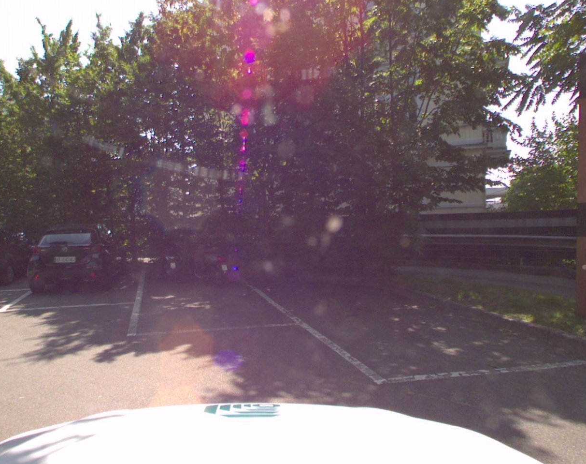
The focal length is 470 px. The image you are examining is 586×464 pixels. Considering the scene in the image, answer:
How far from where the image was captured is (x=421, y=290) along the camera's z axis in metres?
8.69

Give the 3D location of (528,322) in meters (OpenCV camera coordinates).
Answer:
(2.87, 1.11, 6.27)

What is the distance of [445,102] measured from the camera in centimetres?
870

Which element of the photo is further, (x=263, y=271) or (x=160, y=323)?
(x=263, y=271)

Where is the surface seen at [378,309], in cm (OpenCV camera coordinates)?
(131, 122, 772)

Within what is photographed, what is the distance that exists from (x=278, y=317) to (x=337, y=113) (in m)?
3.97

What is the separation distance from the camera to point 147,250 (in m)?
13.8

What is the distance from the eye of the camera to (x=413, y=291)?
8.79 meters

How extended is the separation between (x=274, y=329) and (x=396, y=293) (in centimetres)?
339

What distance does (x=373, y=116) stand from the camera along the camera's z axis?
32.6ft

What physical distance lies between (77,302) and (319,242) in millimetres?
5479

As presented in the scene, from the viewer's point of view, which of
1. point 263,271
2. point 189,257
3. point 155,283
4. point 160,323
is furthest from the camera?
point 189,257

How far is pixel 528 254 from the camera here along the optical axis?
42.3 feet

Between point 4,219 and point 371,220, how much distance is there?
1320cm

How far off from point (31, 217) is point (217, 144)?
882cm

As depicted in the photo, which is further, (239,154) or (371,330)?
(239,154)

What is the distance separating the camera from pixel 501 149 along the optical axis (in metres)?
19.3

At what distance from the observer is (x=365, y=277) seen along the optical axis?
10.3 m

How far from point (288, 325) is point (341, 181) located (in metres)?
4.40

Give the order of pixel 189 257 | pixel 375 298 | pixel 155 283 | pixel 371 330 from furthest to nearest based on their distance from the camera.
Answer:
pixel 189 257 > pixel 155 283 > pixel 375 298 > pixel 371 330

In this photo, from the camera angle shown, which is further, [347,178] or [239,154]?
[239,154]

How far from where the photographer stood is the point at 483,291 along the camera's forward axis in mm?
8052

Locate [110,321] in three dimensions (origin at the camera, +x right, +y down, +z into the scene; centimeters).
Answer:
(-285, 137, 696)
